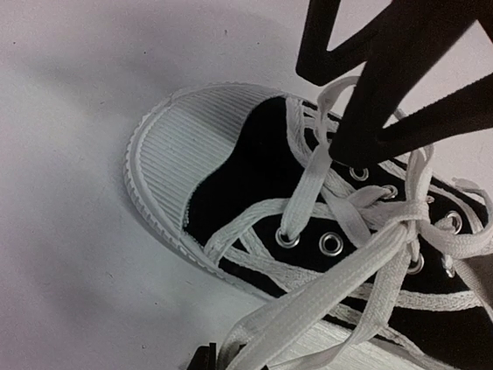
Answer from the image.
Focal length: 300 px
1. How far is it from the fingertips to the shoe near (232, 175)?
6.9 cm.
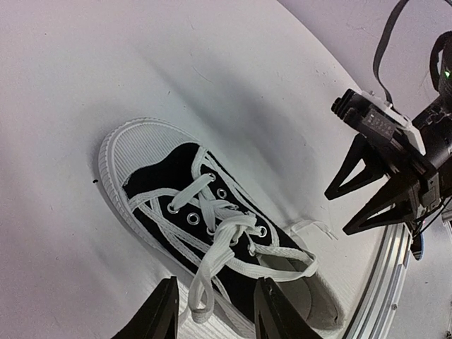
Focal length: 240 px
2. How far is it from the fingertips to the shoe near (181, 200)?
7.8 cm.
